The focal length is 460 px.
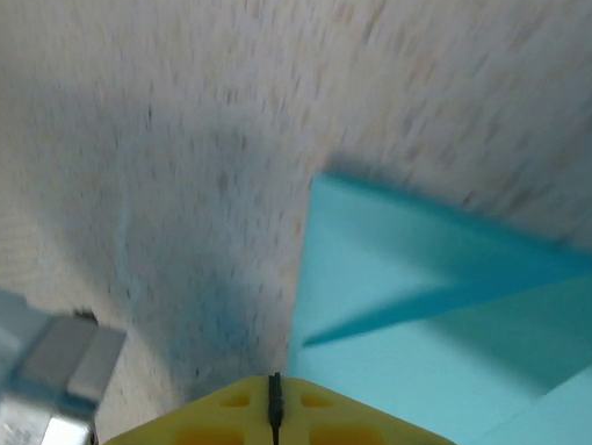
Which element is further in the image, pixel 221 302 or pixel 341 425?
pixel 221 302

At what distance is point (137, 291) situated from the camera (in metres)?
0.248

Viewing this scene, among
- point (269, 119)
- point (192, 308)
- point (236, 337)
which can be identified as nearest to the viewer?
point (269, 119)

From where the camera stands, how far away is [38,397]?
110mm

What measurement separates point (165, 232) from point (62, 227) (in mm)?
153

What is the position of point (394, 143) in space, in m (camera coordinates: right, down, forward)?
(0.026, -0.021, 0.125)

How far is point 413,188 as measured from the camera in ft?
0.401

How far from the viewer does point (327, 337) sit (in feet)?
0.482

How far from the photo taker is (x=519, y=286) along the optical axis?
0.341 feet

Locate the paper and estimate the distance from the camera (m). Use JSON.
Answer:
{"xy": [442, 332], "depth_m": 0.118}

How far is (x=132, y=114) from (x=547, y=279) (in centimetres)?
19.8

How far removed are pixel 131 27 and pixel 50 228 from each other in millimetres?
197

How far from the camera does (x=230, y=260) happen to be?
18.3 centimetres

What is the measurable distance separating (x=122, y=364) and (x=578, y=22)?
277 mm

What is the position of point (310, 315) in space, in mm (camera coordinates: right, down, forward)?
(5, 31, 152)

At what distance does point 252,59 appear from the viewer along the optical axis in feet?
0.525

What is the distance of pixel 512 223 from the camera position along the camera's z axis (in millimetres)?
106

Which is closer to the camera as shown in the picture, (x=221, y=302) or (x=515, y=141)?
(x=515, y=141)
